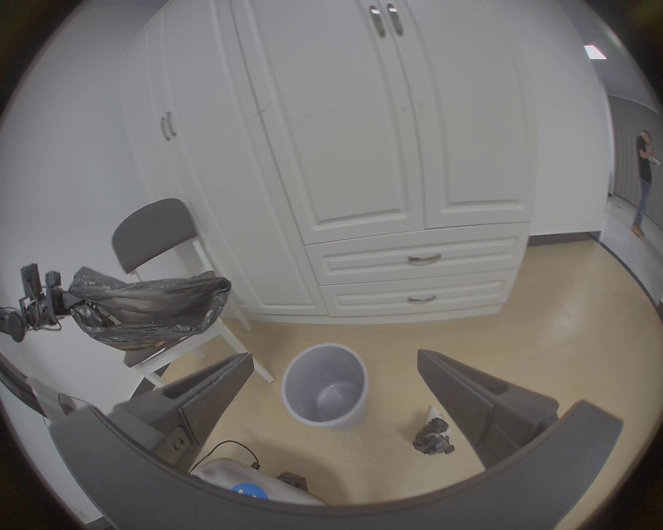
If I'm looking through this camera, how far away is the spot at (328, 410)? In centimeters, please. Approximately 52.0cm.
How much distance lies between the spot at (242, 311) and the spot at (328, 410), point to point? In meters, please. Approximately 0.714m.
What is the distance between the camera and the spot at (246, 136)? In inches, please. Approximately 17.1in.
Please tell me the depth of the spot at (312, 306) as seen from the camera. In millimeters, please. Approximately 796mm.
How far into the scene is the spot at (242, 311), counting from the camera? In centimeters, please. Approximately 96.1cm.
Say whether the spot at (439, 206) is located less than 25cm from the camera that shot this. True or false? False.
